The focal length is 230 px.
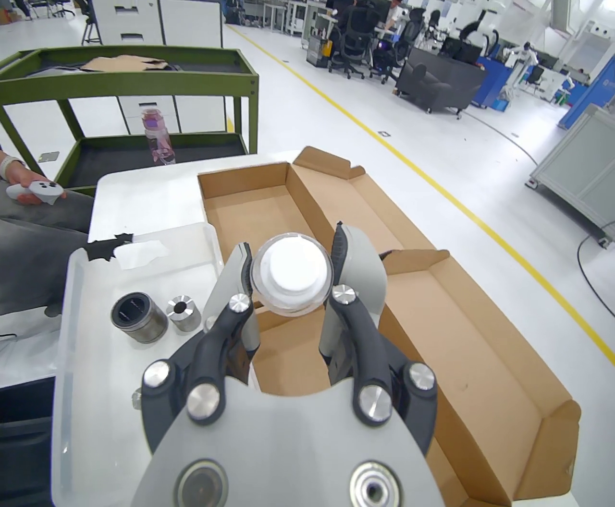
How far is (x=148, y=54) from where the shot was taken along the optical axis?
0.750 m

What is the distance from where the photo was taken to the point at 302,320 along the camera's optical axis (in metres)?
0.380

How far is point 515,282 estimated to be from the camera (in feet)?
4.405

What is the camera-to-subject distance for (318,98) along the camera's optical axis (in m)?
2.775

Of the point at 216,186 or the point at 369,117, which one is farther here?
the point at 369,117

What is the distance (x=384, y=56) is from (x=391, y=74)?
0.390 m

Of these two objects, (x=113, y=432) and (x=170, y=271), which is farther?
(x=170, y=271)

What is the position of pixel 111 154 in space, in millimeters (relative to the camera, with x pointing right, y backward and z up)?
(-756, -890, 364)

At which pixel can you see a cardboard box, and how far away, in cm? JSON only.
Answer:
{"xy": [480, 345], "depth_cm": 38.0}

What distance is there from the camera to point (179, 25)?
1.314 m

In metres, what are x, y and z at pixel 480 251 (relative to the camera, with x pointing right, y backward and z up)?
(1.204, -1.460, -0.048)

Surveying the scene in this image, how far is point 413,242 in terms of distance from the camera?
533mm

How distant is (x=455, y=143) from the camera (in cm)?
256.4

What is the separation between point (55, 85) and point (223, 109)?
4.800 feet

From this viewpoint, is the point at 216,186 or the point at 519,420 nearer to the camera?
the point at 519,420

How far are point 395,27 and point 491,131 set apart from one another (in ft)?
7.677

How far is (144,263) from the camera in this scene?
1.220ft

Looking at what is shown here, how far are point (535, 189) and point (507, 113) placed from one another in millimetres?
3004
